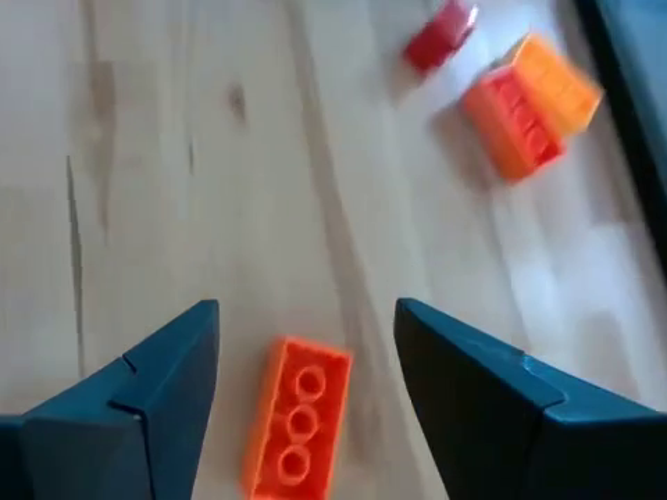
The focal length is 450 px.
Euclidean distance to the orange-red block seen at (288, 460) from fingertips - 4 inches
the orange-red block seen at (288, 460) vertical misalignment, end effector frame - down by 3 inches
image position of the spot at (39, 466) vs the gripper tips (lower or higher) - lower
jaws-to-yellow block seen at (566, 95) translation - right by 7 inches; up by 2 inches; forward by 8 inches
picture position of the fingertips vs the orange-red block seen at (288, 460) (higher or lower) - higher
